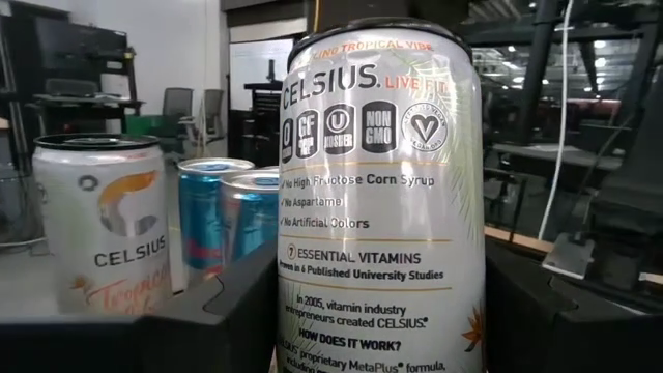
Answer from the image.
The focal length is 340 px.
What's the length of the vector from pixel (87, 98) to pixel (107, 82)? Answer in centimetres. 52.8 cm
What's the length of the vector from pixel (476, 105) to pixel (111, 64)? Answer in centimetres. 376.1 cm
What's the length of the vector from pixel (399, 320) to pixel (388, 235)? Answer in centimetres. 1.7 cm
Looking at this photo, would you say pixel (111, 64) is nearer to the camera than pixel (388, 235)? no
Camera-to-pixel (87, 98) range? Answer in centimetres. 271.2 cm
